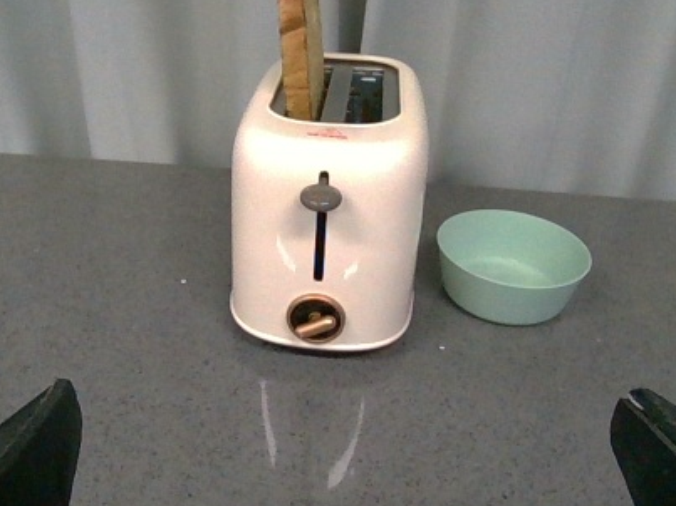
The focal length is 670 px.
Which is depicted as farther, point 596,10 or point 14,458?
point 596,10

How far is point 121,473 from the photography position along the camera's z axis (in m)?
0.38

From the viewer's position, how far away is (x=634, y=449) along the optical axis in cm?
9.8

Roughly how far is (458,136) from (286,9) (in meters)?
0.34

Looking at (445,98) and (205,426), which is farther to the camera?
(445,98)

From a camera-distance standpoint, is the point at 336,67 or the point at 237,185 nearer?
the point at 237,185

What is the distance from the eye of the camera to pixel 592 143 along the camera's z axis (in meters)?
0.73

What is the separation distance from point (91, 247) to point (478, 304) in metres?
0.34

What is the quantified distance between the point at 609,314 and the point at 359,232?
0.834 feet

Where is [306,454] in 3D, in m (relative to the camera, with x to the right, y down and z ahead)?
(-0.020, 0.122, 0.401)

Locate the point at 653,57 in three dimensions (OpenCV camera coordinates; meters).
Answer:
(0.306, -0.190, 0.680)

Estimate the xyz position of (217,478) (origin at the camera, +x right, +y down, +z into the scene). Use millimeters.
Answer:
(-70, 130, 378)

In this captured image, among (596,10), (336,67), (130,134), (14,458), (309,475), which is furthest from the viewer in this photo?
(130,134)

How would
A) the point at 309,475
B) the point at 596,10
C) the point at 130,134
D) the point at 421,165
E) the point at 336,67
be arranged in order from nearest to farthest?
the point at 309,475
the point at 421,165
the point at 336,67
the point at 596,10
the point at 130,134

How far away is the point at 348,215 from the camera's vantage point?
41.1 cm

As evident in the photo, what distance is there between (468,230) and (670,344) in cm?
18.0

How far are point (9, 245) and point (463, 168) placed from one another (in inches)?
18.63

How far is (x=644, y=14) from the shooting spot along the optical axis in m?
0.66

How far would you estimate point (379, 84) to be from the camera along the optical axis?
0.53 metres

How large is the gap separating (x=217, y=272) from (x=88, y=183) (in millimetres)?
243

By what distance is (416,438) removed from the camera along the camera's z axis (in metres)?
0.42

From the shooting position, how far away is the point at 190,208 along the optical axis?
679 mm

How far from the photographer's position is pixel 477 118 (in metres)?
0.71
